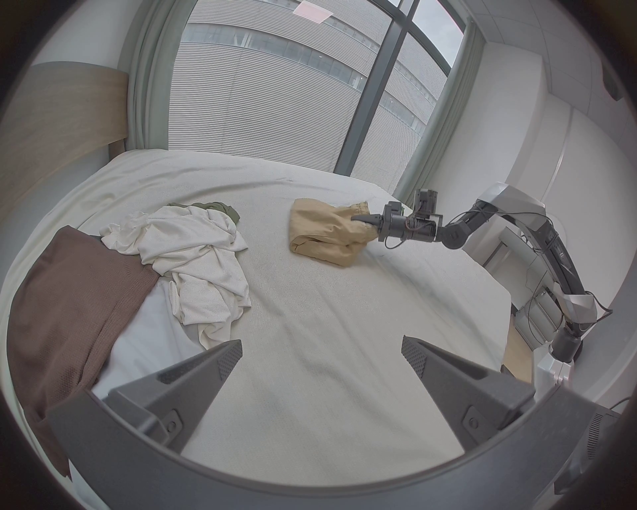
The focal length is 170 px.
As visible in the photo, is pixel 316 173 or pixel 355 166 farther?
pixel 355 166

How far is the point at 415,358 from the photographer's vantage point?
0.071 m

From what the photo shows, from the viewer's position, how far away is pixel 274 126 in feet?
3.283

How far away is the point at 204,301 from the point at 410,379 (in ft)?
1.012

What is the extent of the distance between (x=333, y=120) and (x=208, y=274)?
4.808ft

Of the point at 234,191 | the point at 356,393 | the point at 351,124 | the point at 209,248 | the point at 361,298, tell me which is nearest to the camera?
the point at 356,393

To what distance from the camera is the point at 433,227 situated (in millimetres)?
366

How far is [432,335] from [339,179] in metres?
1.074

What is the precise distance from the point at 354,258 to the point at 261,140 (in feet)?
3.708

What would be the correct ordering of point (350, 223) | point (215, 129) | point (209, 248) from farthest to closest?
point (215, 129)
point (350, 223)
point (209, 248)

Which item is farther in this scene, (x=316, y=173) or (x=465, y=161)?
(x=465, y=161)

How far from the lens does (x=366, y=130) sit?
1.164 m

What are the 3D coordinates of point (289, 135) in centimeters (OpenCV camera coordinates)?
(-21.8, -87.3, 108.6)

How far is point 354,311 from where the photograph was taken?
0.290m

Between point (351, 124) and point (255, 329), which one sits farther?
point (351, 124)

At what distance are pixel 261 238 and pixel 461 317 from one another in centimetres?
54.7

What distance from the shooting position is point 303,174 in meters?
0.934

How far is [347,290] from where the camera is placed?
326mm

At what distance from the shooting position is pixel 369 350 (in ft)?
0.776

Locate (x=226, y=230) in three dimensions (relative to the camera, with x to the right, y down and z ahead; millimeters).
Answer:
(-171, -46, 292)

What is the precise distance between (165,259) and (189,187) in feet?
1.172

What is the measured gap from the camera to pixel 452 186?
1.496 metres

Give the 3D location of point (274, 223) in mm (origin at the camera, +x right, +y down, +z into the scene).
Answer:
(-111, -78, 417)
